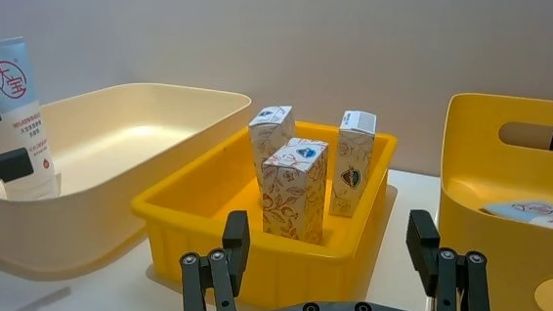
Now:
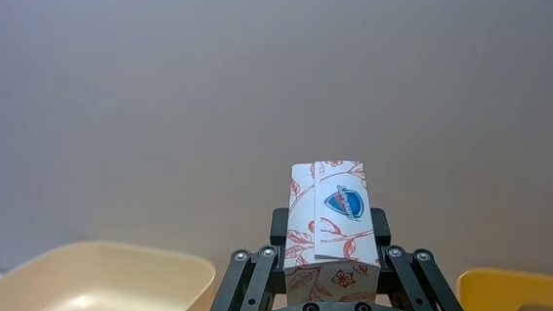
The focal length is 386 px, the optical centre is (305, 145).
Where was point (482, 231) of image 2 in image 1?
[478, 59]
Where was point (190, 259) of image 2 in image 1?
[230, 93]
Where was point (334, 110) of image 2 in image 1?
out of view
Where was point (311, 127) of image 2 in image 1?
out of view
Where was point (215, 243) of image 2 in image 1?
[252, 79]
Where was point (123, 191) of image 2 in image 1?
[174, 35]
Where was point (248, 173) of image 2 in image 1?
[283, 13]
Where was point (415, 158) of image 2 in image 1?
out of view
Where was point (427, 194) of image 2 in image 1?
[434, 26]
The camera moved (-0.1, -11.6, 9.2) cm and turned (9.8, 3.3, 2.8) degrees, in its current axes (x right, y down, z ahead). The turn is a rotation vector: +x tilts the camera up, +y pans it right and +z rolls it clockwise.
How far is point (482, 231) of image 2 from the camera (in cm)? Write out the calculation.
Same point in image 1: (478, 59)
Lens distortion: small
With the camera's turn undone = (478, 59) rotated by (-9.8, -3.3, -2.8) degrees = (446, 120)
Shift in y = 120 - 231 = -111 px
Pixels from centre = 120 - 145 = -25 px
Depth = (focal length * move down - pixels from centre * move ahead) / shift = (386 * (-11.6) - (-25) * 9.2) / (-111) = (-4477.6 - (-230)) / (-111) = -4247.6 / (-111) = 38.3 cm
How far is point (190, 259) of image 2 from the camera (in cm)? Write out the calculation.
Same point in image 1: (230, 93)
Lens distortion: small
With the camera's turn undone = (230, 93) rotated by (-9.8, -3.3, -2.8) degrees = (206, 163)
Shift in y = 163 - 259 = -96 px
Pixels from centre = 163 - 145 = 18 px
Depth = (focal length * move down - pixels from centre * move ahead) / shift = (386 * (-11.6) - 18 * 9.2) / (-96) = (-4477.6 - 165.6) / (-96) = -4643.2 / (-96) = 48.4 cm
